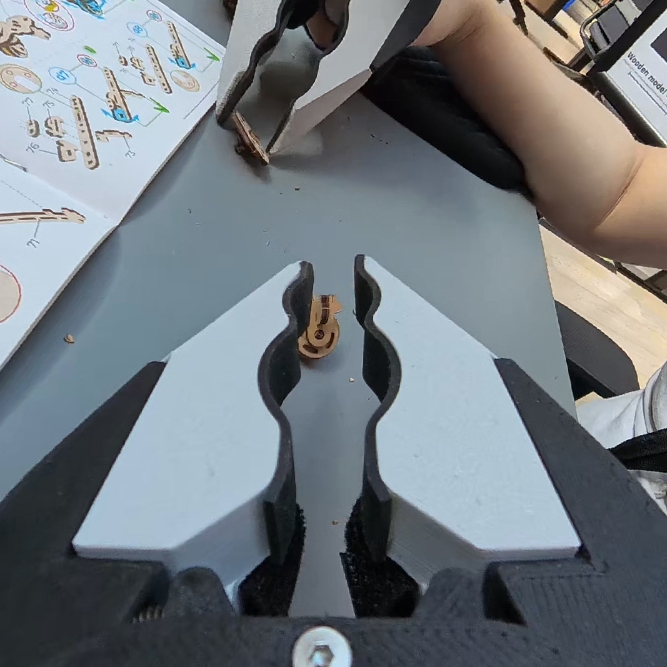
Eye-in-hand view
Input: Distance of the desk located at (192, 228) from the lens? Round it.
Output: 21 cm.
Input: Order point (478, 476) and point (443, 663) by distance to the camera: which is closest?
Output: Point (443, 663).
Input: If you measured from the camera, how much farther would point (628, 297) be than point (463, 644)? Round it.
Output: 236 cm.
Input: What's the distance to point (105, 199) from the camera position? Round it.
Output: 19 cm.
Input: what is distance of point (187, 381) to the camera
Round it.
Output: 9 cm.
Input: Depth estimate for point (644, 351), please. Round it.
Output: 219 cm.
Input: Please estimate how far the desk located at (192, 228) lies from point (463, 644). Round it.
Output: 19 cm.
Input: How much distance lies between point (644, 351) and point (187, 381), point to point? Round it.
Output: 251 cm.
